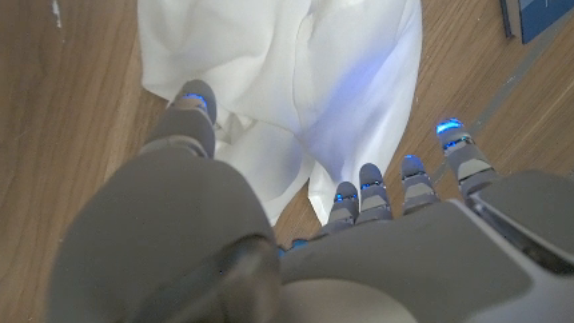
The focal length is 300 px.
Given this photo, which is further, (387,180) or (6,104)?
(387,180)

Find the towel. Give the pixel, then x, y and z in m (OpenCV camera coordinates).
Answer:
(287, 27), at (0.001, -0.070, 0.164)

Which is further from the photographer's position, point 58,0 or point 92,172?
point 92,172

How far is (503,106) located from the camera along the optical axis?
13.37 inches

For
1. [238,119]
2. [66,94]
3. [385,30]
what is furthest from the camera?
[66,94]

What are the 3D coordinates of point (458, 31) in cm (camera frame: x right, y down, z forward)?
(15.7, -11.0, 26.5)

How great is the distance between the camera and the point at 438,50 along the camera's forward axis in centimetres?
27.0

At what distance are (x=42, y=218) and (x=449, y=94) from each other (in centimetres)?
39.7

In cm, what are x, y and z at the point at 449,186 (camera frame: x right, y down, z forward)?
(21.6, 2.9, 39.3)

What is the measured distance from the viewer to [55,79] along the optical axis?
19.9 cm

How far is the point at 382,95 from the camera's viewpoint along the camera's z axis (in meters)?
0.242

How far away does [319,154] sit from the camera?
223 mm

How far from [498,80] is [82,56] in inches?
15.08

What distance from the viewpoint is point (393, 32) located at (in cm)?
16.6

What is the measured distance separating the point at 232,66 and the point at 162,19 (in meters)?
0.046

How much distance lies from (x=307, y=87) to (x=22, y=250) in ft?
0.958

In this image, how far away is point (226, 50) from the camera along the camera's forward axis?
163mm

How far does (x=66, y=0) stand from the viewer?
0.578 feet
